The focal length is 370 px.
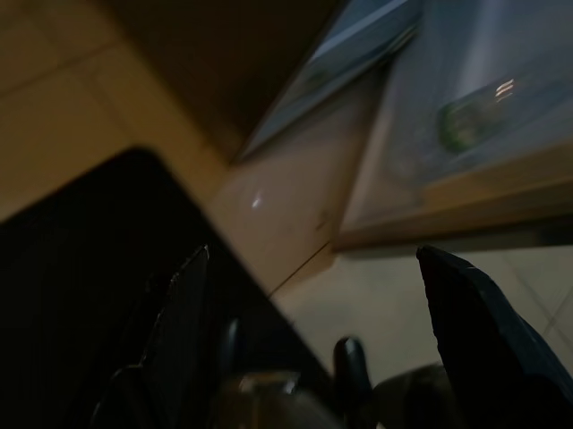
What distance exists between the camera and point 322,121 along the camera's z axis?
2.731ft

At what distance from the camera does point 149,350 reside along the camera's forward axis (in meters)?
0.07

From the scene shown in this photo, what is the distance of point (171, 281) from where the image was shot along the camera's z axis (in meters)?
0.08

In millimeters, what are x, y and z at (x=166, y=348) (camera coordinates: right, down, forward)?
(-25, 27, 74)

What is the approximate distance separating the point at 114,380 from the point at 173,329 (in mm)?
17

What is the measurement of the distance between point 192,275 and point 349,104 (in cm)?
83.2

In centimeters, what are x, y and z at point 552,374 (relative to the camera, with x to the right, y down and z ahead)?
(4.4, 2.7, 6.1)

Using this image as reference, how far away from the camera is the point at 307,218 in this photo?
0.78 metres

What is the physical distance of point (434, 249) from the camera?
0.10 meters

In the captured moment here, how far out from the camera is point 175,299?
0.08 meters

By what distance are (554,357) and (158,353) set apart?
73 millimetres

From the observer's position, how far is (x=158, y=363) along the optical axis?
7.0cm

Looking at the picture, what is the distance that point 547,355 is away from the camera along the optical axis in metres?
0.07

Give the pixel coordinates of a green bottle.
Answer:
(471, 121)

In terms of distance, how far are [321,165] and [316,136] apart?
0.227 feet
